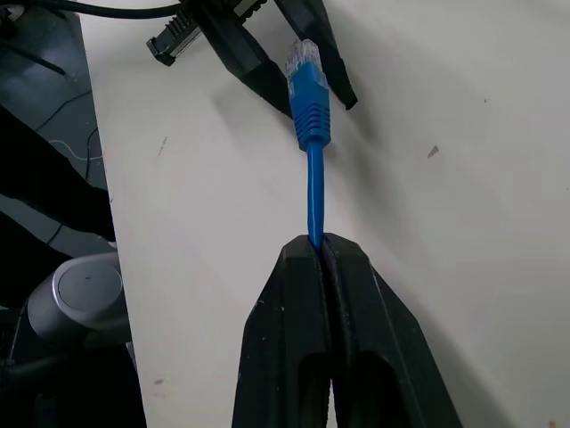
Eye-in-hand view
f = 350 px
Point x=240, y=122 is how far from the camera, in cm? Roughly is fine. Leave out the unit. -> 20
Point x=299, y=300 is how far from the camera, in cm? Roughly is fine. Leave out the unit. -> 7
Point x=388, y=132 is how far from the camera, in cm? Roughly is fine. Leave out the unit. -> 17
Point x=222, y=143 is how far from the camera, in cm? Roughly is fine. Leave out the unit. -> 20
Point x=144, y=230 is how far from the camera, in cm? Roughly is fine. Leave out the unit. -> 20
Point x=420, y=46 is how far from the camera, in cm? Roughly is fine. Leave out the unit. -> 18
